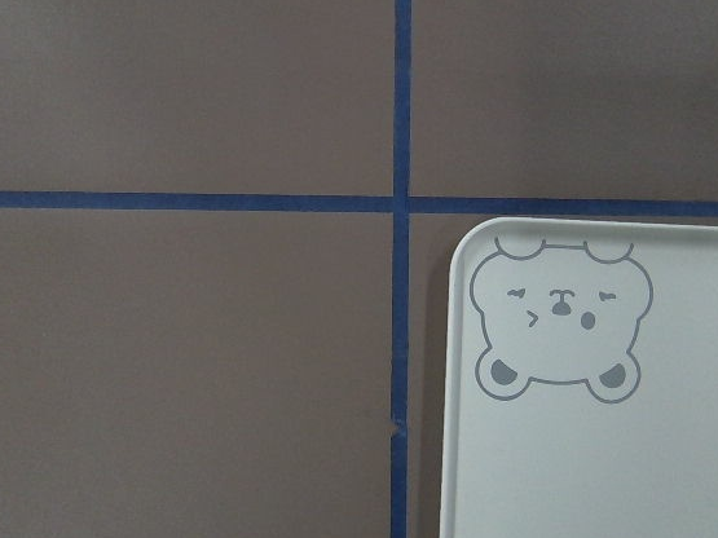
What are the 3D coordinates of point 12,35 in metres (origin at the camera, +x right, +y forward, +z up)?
(-0.208, 0.358, 0.140)

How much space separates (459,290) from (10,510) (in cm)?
30.0

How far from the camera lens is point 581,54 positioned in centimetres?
37.7

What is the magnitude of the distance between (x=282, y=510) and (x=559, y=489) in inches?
6.63

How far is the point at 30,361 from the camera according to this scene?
1.157ft

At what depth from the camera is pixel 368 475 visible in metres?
0.362

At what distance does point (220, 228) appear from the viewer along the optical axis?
0.362 metres

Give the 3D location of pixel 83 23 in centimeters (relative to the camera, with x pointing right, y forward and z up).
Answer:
(-16.5, 36.1, 14.7)

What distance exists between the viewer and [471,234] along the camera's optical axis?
0.360 meters

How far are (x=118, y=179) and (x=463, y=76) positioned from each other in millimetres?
218

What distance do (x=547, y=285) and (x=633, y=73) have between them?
0.141 m

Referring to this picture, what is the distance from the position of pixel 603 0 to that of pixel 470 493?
31.3cm

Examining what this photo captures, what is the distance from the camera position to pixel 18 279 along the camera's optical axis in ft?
1.161

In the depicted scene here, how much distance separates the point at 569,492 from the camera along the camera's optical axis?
365 millimetres

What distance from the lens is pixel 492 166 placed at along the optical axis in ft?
1.221

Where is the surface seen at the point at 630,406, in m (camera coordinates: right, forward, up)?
(0.166, 0.370, -0.084)

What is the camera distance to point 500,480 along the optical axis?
1.192 feet

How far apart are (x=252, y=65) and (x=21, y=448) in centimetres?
26.9
